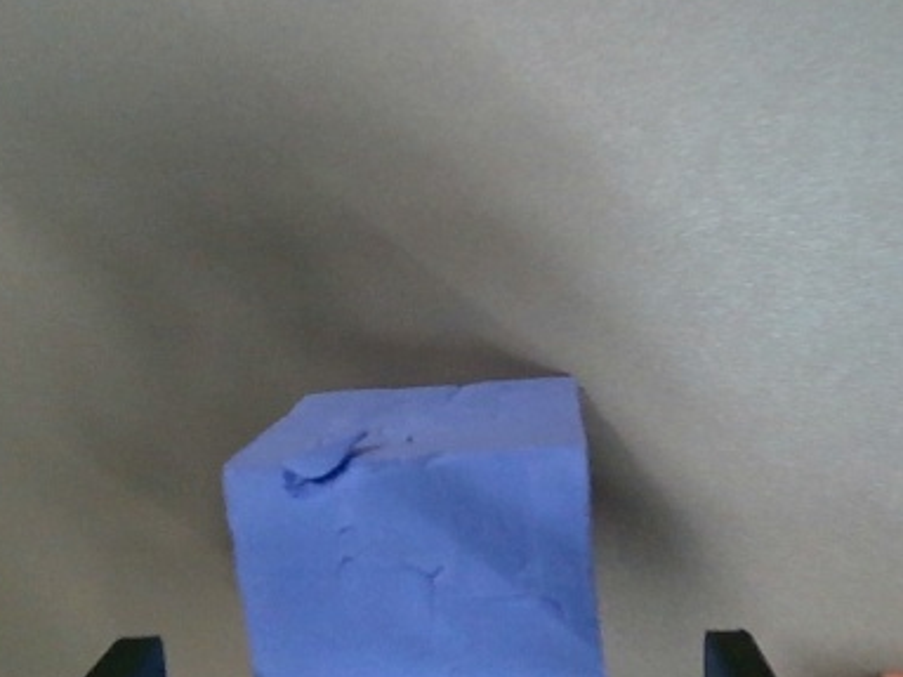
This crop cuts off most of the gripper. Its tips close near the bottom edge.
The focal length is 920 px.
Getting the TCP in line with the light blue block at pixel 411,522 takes 0.4 centimeters left and 2.7 centimeters up.
